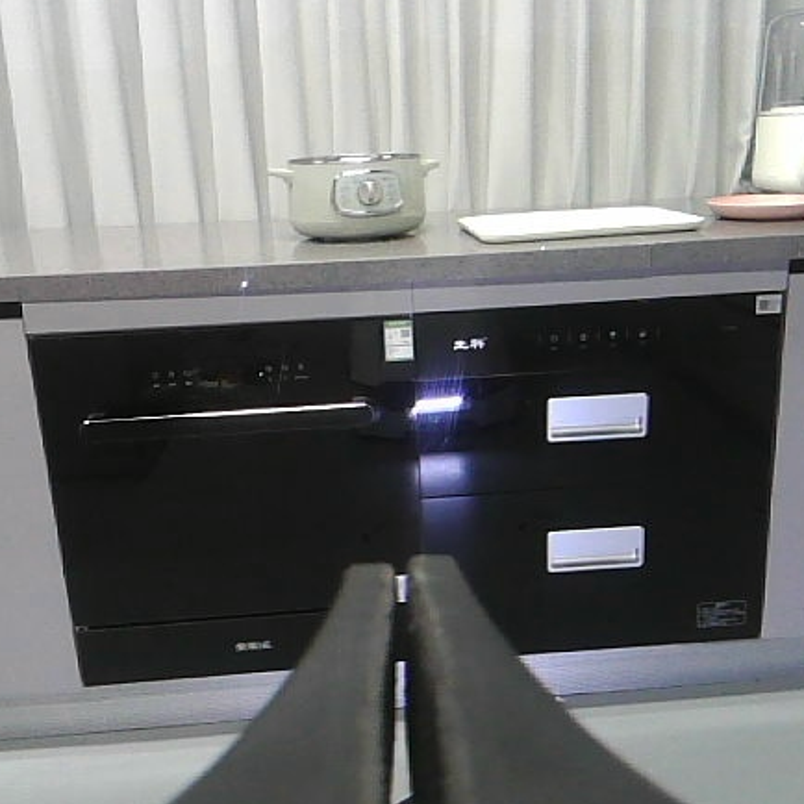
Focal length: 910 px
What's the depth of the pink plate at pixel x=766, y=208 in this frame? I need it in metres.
~1.542m.
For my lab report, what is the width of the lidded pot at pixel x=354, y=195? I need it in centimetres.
~13.8cm.
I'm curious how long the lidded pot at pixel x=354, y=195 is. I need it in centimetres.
~23.4cm.
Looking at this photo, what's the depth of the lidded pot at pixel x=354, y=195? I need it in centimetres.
~149.9cm.
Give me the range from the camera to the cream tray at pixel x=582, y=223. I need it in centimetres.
~157.6cm.
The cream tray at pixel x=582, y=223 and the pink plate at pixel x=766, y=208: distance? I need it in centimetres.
~30.1cm.
